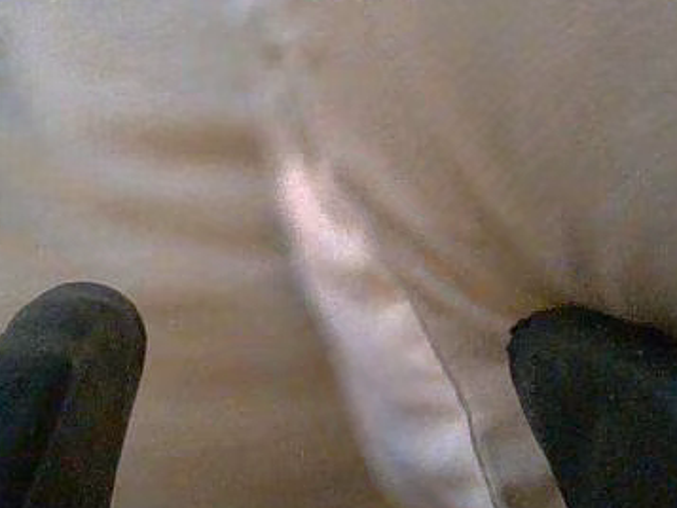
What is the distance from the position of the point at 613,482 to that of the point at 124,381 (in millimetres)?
60

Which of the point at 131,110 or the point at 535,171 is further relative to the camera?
the point at 131,110

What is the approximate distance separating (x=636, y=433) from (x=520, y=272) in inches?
1.31

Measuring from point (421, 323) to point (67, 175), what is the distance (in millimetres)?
81

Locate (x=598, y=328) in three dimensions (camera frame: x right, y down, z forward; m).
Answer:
(0.030, 0.009, 0.088)

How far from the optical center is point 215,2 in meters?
0.163

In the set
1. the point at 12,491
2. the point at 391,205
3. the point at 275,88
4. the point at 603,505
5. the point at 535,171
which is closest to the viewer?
the point at 12,491

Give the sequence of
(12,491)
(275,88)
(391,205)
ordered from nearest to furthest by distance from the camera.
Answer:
(12,491)
(391,205)
(275,88)

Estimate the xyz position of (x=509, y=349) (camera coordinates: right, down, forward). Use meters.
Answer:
(0.022, 0.012, 0.099)

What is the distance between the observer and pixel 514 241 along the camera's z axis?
106 mm

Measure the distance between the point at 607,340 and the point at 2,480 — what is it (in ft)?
0.207

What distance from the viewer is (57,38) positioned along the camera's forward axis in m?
0.163

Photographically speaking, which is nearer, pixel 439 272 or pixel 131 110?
pixel 439 272

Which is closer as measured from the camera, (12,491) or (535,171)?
(12,491)

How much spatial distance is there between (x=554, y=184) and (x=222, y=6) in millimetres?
91

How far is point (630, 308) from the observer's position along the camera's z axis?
0.297 feet

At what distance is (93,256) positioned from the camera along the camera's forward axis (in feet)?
0.522

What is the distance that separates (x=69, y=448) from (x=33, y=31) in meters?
0.122

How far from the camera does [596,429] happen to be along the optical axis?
8.3 centimetres

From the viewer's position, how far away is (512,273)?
0.106 meters

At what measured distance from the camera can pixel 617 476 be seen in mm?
79

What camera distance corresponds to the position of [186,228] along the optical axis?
0.162m

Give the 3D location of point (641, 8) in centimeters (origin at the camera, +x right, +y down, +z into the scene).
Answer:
(3.0, -2.5, 7.9)
